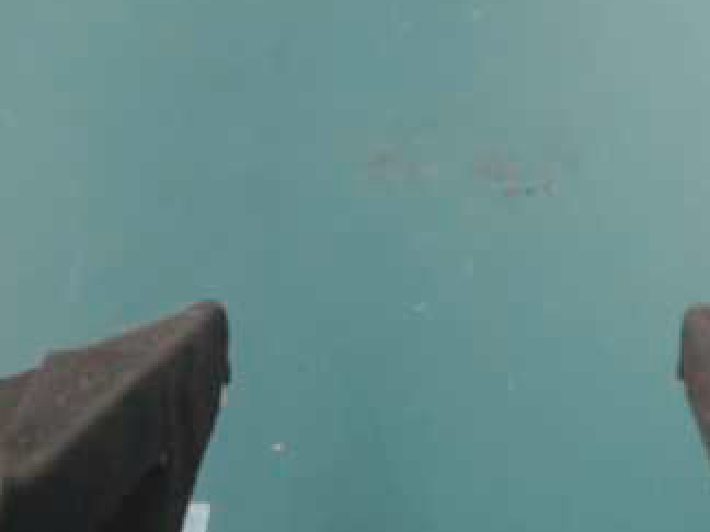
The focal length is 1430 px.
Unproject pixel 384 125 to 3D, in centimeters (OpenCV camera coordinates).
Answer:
(0.8, -3.8, 38.7)

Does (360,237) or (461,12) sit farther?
(461,12)

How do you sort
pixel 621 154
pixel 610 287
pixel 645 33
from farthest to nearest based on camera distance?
pixel 645 33, pixel 621 154, pixel 610 287

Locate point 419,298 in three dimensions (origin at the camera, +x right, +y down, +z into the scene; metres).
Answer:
(0.016, 0.008, 0.343)

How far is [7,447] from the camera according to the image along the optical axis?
0.10 m

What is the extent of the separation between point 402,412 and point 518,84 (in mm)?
123

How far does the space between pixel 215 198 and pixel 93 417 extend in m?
0.26

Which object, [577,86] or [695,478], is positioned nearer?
[695,478]

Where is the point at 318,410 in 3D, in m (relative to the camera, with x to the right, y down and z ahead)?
(-0.008, 0.032, 0.319)

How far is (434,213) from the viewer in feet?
1.19

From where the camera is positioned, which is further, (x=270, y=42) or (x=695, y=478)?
(x=270, y=42)

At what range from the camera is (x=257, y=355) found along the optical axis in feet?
1.08

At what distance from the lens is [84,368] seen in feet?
0.41

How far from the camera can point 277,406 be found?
32.0 centimetres

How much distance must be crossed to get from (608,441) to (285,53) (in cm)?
15.7

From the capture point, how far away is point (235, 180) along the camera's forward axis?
0.37m

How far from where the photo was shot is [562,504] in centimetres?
30.2

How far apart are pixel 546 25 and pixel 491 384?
140mm

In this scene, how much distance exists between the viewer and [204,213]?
1.191ft

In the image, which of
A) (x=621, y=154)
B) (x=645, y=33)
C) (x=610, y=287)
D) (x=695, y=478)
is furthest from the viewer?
(x=645, y=33)

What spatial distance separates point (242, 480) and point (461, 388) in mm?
55

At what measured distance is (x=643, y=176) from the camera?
1.229 feet

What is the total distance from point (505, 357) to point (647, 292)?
0.04 m
